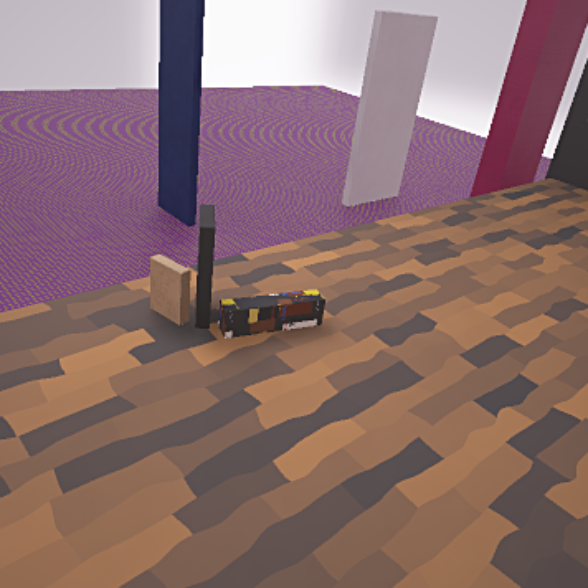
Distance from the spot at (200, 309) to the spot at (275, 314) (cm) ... 7.5
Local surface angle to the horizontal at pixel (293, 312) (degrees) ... 89
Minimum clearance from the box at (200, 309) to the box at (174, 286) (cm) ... 0.7
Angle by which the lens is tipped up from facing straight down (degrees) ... 61
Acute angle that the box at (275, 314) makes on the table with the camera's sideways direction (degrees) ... 24
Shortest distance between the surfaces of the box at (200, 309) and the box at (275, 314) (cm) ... 0.9
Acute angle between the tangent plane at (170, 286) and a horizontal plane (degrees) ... 90
